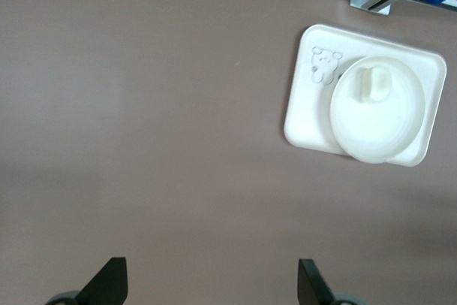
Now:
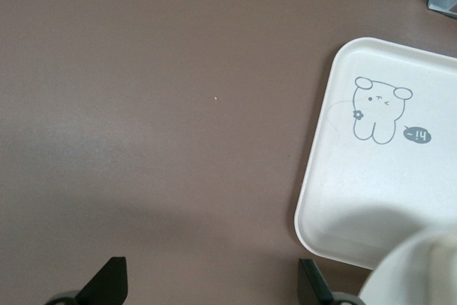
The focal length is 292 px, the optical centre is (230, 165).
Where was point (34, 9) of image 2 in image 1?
[121, 9]
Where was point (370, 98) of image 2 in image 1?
[320, 59]
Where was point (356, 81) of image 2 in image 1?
[313, 49]
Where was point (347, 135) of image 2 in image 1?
[309, 81]
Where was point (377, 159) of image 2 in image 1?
[325, 93]
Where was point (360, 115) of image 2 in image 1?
[315, 69]
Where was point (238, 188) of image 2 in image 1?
[253, 113]
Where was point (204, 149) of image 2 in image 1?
[233, 93]
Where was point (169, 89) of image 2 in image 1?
[210, 59]
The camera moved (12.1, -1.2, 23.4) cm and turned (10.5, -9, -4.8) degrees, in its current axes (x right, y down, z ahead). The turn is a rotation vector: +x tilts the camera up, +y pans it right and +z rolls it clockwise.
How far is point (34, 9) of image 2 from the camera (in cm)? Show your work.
Same point in image 1: (121, 9)
Lens distortion: small
Corrected for the turn = (121, 9) rotated by (-10.5, 9, 4.8) degrees = (186, 71)
Disparity in x = 186 - 34 = 152 px
Pixels from centre = 186 - 230 = -44 px
Depth = (focal length * move right - pixels from centre * move ahead) / disparity = (292 * 12.1 - (-44) * 23.4) / 152 = (3533.2 - (-1029.6)) / 152 = 4562.8 / 152 = 30.0 cm
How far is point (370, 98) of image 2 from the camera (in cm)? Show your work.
Same point in image 1: (320, 59)
Lens distortion: small
Corrected for the turn = (320, 59) rotated by (-10.5, 9, 4.8) degrees = (374, 121)
Disparity in y = 121 - 98 = 23 px
Pixels from centre = 121 - 165 = -44 px
Depth = (focal length * move down - pixels from centre * move ahead) / disparity = (292 * (-1.2) - (-44) * 23.4) / 23 = (-350.4 - (-1029.6)) / 23 = 679.2 / 23 = 29.5 cm
